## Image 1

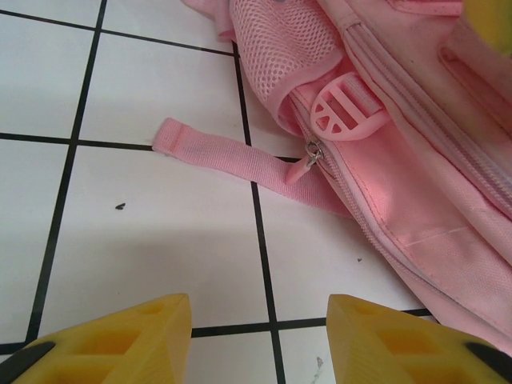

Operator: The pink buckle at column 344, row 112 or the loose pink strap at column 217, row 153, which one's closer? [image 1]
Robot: the pink buckle
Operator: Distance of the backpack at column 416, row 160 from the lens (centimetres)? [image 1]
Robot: approximately 14.1 cm
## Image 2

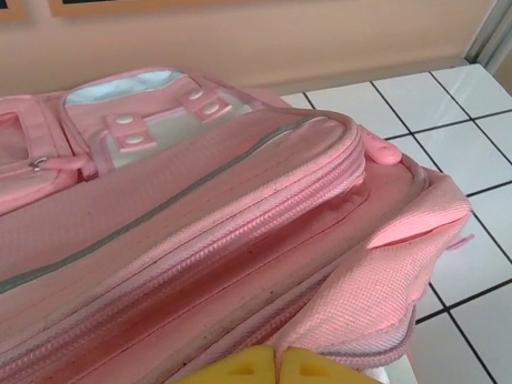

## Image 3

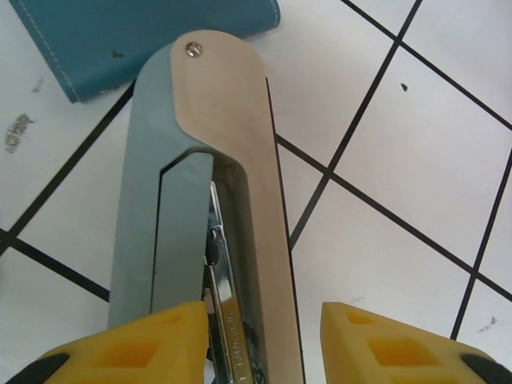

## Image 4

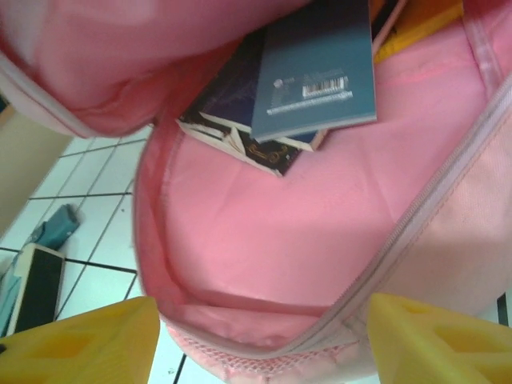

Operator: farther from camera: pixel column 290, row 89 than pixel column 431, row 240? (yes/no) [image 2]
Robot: yes
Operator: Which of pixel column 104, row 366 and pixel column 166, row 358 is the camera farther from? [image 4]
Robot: pixel column 166, row 358
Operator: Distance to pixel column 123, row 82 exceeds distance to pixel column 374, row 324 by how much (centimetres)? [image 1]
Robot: approximately 12.9 cm
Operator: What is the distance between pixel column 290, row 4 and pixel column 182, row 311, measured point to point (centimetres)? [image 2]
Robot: approximately 43.0 cm
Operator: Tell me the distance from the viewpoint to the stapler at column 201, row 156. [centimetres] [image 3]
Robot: approximately 11.7 cm
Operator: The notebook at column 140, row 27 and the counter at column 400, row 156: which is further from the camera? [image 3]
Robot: the counter
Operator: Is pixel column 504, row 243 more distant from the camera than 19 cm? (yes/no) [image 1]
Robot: no
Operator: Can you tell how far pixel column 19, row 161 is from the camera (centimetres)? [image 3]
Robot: approximately 13.7 cm
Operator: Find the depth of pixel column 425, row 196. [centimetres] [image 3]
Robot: approximately 18.6 cm
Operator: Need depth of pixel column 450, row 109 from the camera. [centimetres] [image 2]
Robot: approximately 56.3 cm
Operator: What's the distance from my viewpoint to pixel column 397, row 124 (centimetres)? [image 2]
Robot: approximately 52.9 cm
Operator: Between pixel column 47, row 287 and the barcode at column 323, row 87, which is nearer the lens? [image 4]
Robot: the barcode at column 323, row 87
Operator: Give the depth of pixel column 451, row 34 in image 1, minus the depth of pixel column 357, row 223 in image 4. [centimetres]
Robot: -4.8 cm
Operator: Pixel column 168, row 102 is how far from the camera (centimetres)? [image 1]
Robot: approximately 20.3 cm
